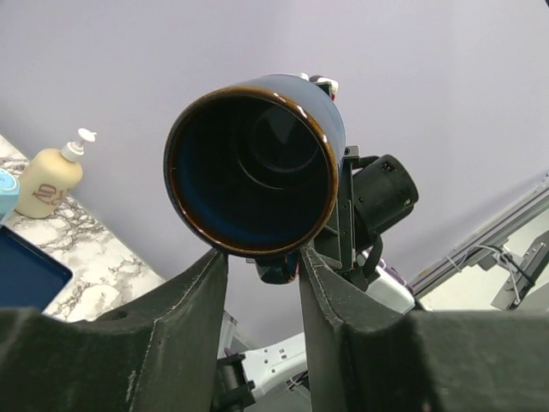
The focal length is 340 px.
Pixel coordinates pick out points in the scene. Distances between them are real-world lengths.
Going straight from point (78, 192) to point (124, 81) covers 28 cm.
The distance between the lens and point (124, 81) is 69 cm.
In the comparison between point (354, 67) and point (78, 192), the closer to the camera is point (354, 67).
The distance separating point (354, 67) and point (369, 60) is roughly 3 cm.
